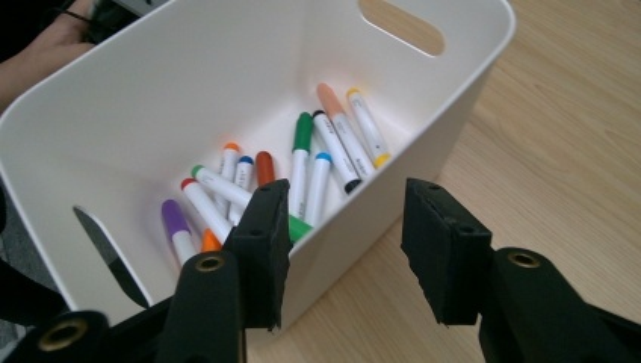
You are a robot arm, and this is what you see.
**So how far away from us is the green marker at x=301, y=159 in this picture?**
304 millimeters.

**From the spot at pixel x=411, y=244, how far is the green marker at x=301, y=159?**
217 millimeters.

**Need to know the nearer one: the spot at pixel x=297, y=339 or the spot at pixel x=102, y=50.**
The spot at pixel x=102, y=50.

